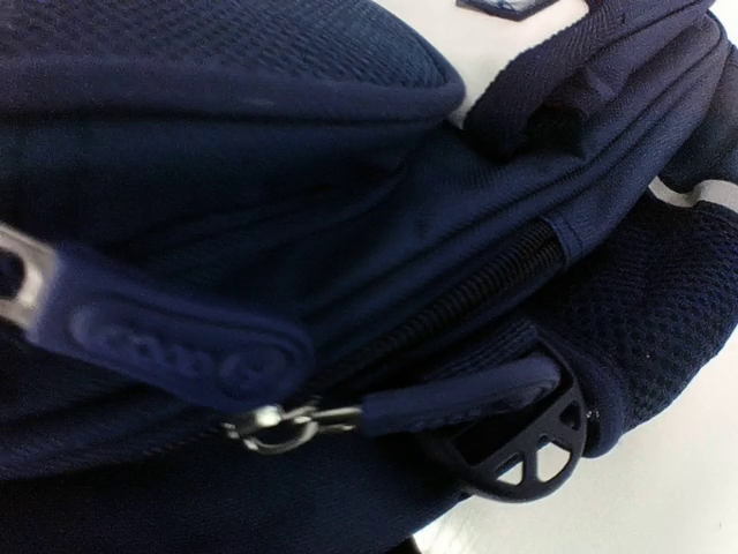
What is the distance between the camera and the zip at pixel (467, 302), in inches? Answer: 3.0 inches or so.
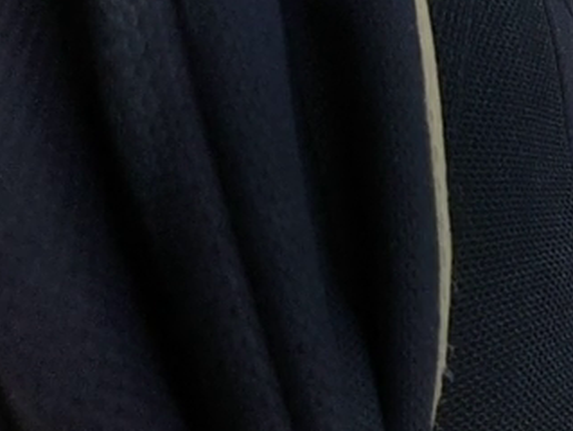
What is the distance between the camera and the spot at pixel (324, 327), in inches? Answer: 2.6 inches or so.
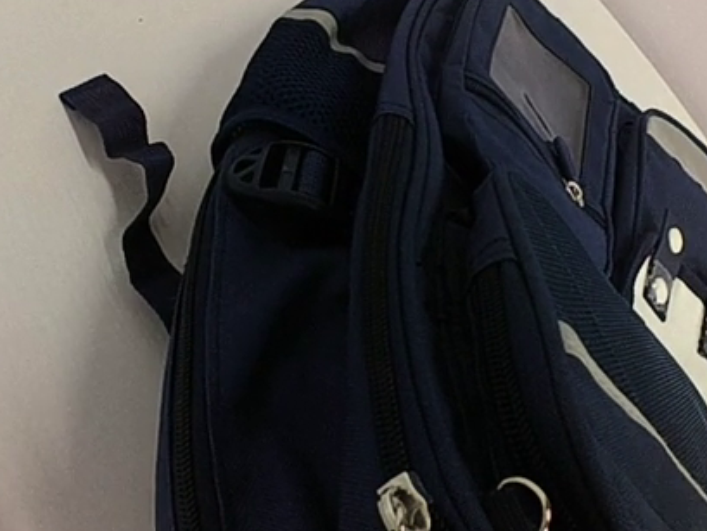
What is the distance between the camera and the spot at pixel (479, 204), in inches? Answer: 5.9 inches or so.
